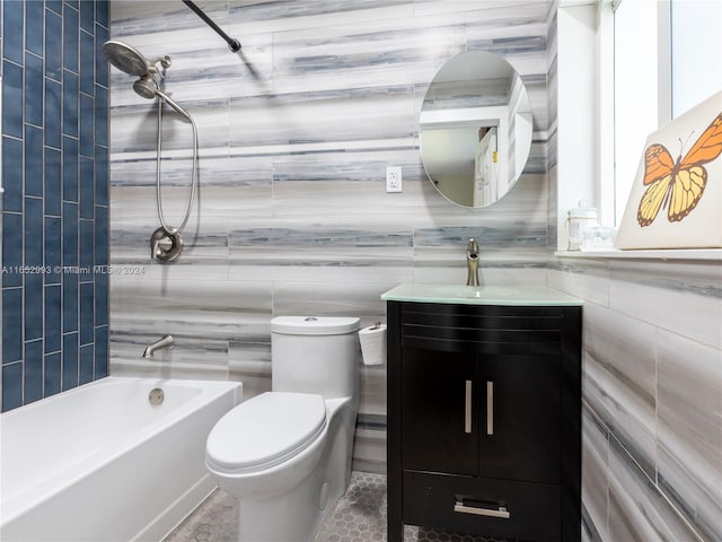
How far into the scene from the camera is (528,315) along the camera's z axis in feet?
3.65

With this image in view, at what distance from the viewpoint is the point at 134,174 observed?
1957 mm

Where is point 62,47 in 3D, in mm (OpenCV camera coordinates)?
(-1373, -1025, 1714)

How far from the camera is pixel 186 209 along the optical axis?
1.90 metres

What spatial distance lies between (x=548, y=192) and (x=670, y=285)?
3.32 ft

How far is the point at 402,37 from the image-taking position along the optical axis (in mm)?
1688

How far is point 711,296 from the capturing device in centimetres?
54

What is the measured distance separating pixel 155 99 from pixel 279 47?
28.0 inches

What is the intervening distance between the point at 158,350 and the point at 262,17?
1.71 metres

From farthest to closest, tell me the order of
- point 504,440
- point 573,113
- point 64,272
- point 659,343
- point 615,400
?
point 64,272 > point 573,113 > point 504,440 > point 615,400 > point 659,343

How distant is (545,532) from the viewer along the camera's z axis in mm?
1120

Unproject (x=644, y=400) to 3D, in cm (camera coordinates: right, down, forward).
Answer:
(56, 26, 74)

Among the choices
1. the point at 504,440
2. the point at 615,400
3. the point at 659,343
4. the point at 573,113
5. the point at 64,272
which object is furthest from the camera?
the point at 64,272

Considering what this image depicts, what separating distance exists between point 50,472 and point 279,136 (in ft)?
5.70

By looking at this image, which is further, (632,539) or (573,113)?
(573,113)

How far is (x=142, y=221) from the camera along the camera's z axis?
1954mm

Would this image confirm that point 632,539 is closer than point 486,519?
Yes

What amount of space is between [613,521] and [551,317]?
51 cm

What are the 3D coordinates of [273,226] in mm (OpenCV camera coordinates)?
(-426, -217, 1816)

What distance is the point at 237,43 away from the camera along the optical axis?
5.87ft

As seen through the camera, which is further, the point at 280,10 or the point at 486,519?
the point at 280,10

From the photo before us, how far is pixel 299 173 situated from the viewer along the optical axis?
5.86ft

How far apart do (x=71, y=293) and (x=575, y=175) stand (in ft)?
7.38
